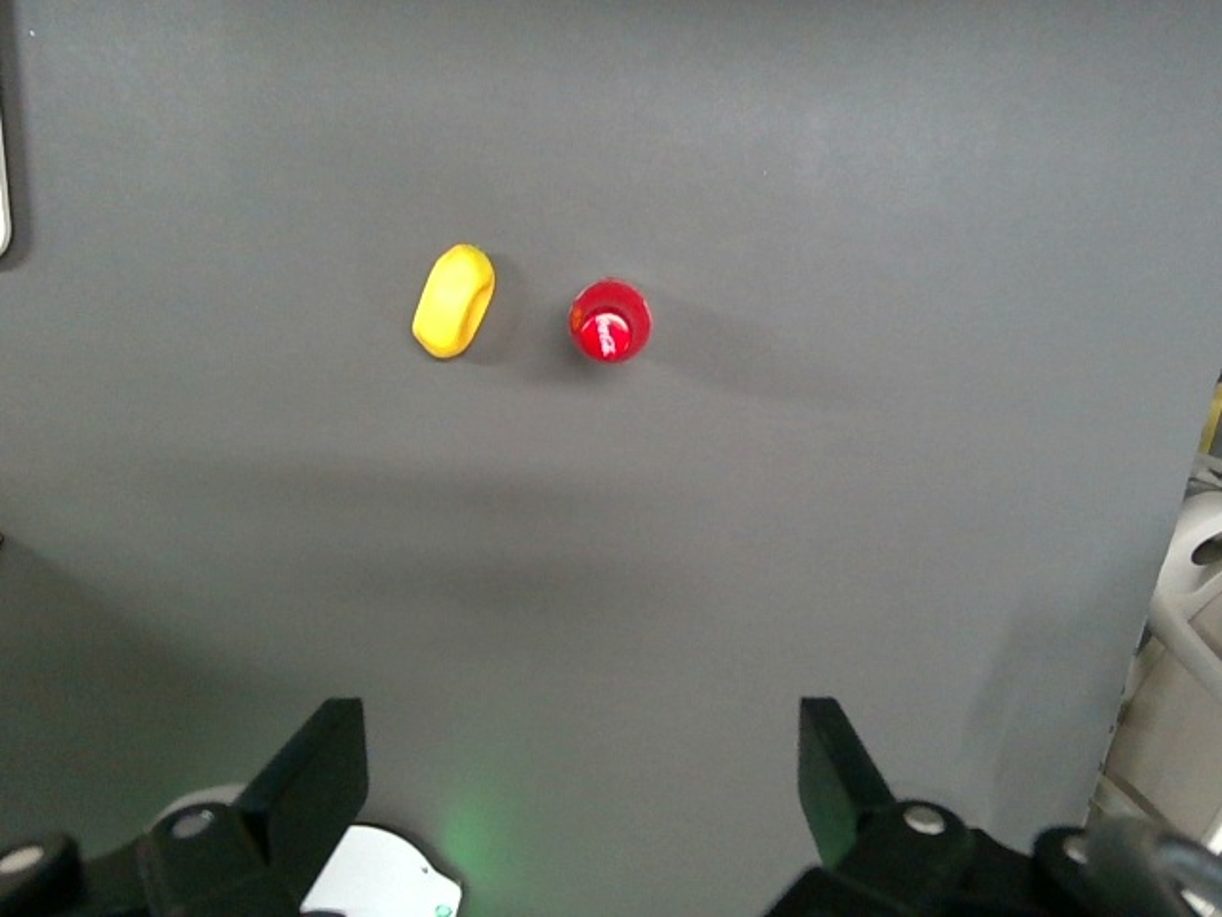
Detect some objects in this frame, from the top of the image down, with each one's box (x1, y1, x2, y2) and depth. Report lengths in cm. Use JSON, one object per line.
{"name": "yellow plastic object", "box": [412, 245, 495, 359], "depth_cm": 51.2}
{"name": "red bottle", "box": [569, 279, 651, 363], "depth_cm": 38.1}
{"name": "white plastic chair", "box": [1149, 491, 1222, 703], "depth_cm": 62.5}

